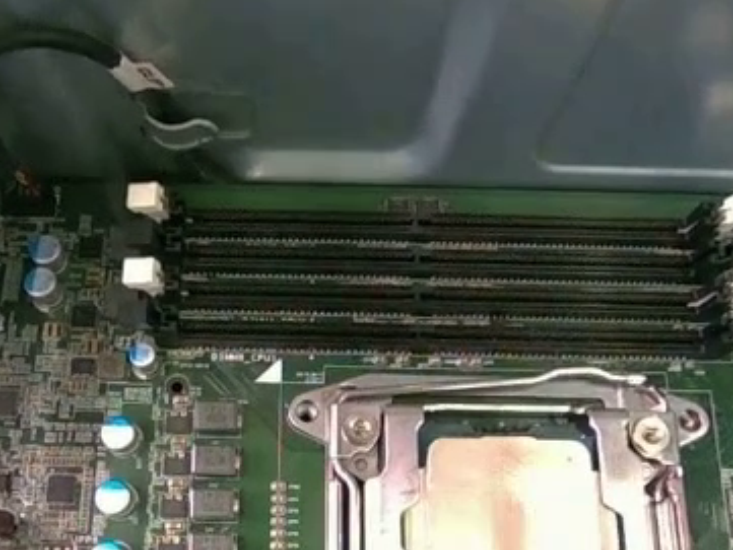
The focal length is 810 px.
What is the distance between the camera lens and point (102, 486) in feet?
0.573

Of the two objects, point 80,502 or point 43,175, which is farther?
point 43,175

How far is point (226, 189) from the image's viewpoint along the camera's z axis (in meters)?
0.215

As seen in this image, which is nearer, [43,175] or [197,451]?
[197,451]

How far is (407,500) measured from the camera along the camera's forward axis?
0.601 ft

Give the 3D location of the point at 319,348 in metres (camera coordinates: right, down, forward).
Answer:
(-0.012, 0.018, 0.201)

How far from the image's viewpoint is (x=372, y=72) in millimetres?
184

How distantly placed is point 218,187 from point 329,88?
45 millimetres

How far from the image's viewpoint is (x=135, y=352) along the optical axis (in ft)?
0.616

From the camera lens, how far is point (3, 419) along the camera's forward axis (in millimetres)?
186

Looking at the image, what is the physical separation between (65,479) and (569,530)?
0.117 m

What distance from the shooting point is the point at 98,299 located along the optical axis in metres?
0.200

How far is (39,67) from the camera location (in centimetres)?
17.0

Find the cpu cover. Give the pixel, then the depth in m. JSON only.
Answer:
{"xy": [368, 524], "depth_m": 0.182}

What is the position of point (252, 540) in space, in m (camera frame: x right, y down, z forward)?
(-0.026, 0.062, 0.182)

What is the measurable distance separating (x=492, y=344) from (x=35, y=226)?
0.122m

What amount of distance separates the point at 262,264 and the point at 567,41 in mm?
86

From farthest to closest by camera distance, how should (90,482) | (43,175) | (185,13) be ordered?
(43,175), (90,482), (185,13)
